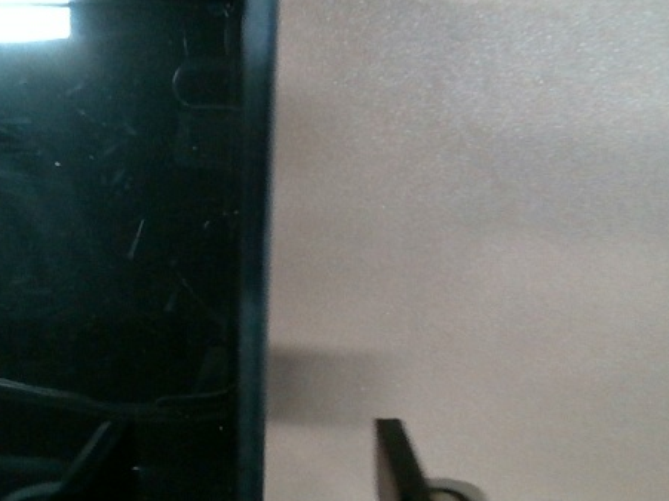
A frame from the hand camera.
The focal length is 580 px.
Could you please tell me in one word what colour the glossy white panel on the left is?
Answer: Black
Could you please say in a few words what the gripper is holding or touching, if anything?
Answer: Nothing that can be seen
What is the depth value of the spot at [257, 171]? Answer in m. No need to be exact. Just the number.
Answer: 0.07
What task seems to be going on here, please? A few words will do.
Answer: Unclear; perhaps approaching the glossy panel
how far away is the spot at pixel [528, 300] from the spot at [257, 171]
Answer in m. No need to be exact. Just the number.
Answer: 0.14
